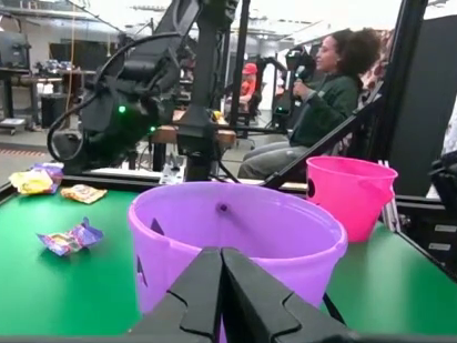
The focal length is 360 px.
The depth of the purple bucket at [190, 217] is 37.7cm.
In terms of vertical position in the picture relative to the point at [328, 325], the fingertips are further up.
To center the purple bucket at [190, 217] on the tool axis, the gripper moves 1.2cm left and 8.7cm down.
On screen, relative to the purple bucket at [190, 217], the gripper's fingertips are lower.
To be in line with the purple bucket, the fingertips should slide 1.2cm left.
